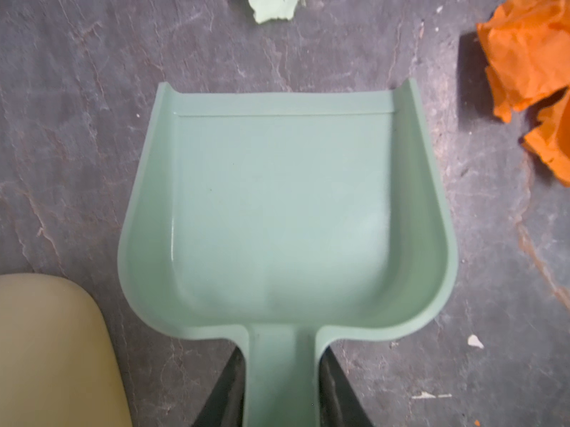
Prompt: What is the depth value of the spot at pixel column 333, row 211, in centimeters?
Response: About 13.2 centimeters.

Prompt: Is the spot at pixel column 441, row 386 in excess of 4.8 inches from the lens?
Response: Yes.

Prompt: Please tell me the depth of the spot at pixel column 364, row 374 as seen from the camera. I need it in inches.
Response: I'd say 6.4 inches.

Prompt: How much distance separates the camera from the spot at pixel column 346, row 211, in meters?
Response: Close to 0.132 meters.

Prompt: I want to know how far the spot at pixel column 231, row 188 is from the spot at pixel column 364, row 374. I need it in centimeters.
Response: Somewhere around 14.5 centimeters.

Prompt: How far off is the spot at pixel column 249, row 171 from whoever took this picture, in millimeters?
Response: That's 137 millimeters.

